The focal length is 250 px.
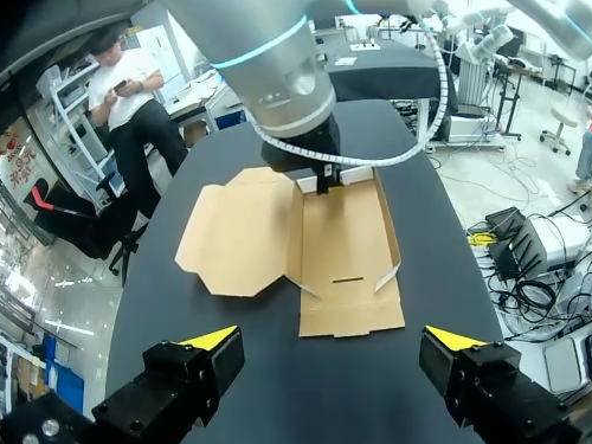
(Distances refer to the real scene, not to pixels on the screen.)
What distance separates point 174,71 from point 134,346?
4.40m

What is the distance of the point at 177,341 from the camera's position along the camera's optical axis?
0.35m

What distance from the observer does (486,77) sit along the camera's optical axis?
124.6 centimetres

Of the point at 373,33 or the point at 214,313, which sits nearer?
the point at 214,313

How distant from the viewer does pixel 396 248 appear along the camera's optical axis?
339mm

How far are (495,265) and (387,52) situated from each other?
4.513 ft

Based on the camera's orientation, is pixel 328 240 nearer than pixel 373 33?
Yes

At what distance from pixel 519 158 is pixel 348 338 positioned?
213.4 cm

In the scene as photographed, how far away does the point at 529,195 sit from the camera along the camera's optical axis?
1125 mm

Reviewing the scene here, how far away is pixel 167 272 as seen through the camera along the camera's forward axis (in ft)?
1.50

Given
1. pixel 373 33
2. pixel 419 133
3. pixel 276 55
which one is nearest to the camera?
pixel 276 55

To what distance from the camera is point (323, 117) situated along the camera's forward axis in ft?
0.85

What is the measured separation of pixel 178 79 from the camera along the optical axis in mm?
3387

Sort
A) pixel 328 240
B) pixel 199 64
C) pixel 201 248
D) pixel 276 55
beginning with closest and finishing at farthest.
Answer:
pixel 276 55 → pixel 201 248 → pixel 328 240 → pixel 199 64

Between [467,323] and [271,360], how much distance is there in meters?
0.27

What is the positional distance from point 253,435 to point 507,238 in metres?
1.34

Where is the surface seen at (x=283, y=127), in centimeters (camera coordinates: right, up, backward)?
(-1.6, 10.3, -25.9)

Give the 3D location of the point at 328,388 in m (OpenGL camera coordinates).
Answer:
(0.034, -0.203, -0.253)

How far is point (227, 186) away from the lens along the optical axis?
45.6 cm

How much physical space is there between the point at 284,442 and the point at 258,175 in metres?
0.44

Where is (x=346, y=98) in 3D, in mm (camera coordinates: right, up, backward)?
(232, 628, -1133)

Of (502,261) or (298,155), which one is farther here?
(502,261)

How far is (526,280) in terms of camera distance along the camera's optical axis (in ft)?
2.45
